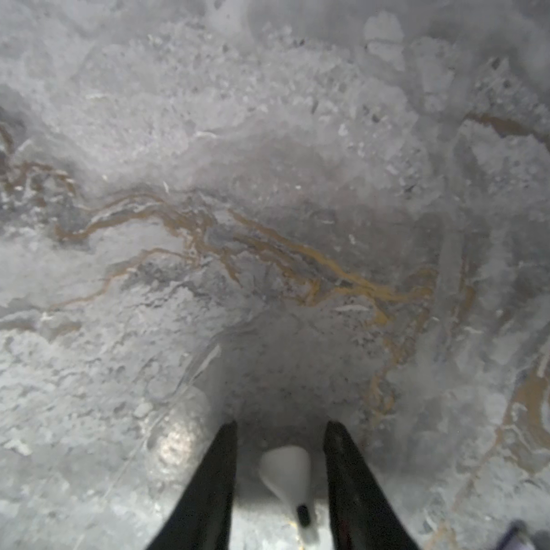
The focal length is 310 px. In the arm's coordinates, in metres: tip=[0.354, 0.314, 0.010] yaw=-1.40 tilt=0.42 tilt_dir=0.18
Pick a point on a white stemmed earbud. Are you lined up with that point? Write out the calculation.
White stemmed earbud: pixel (285, 464)
Going straight down, the gripper lands at: (279, 435)
Gap right in the picture ≈ 0.002 m
Gap up in the picture ≈ -0.007 m
Picture right, in the arm's axes = (cos(yaw), sin(yaw)) = (cos(-1.40), sin(-1.40)) = (0.170, -0.985)
Picture up, in the arm's axes = (-sin(yaw), cos(yaw)) = (0.985, 0.170)
Move = gap right × picture right + gap up × picture up = 0.002 × (0.170, -0.985) + (-0.007) × (0.985, 0.170) = (-0.007, -0.003) m
Target = tip + move = (0.354, 0.314) + (-0.007, -0.003) = (0.347, 0.311) m
Distance to move = √((-0.007)² + (-0.003)²) = 0.008 m
Lined up (within 0.02 m)? 0.008 < 0.02, so yes
